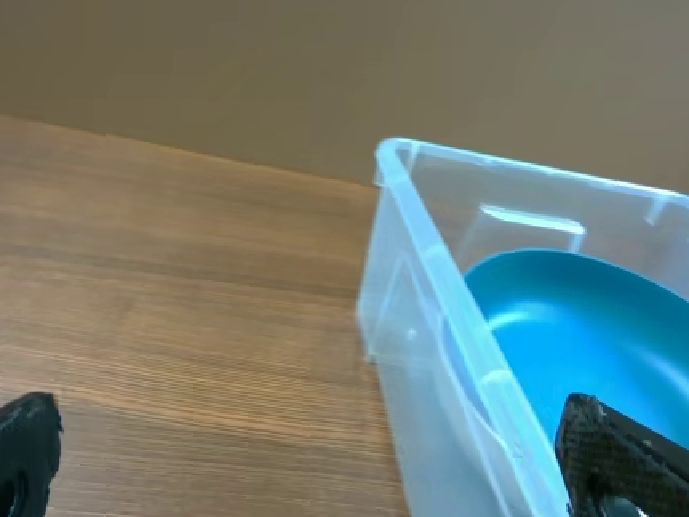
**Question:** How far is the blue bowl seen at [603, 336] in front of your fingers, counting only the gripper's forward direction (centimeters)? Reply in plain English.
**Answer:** Counting only the direction the gripper points, the blue bowl seen at [603, 336] is ahead of the jaw tips by 22.7 centimeters.

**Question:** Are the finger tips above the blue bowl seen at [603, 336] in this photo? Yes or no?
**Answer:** No.

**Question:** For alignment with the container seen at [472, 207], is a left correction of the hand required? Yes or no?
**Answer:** no

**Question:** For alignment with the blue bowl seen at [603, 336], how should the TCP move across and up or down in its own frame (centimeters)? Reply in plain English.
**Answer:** To line the gripper up with the blue bowl seen at [603, 336] in its own frame, it should move 20.7 centimeters to the right and 15.4 centimeters down.

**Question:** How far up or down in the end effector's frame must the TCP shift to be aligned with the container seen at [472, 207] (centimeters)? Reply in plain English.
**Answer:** In the end effector's frame, the vertical correction needed to align with the container seen at [472, 207] is 8.3 centimeters down.

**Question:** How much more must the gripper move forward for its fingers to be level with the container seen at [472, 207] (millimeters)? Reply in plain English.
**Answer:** The approach depth from the fingertips to the container seen at [472, 207] is about 294 millimeters.

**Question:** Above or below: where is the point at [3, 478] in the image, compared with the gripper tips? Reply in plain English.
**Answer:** In the image, the point at [3, 478] is below the gripper tips.

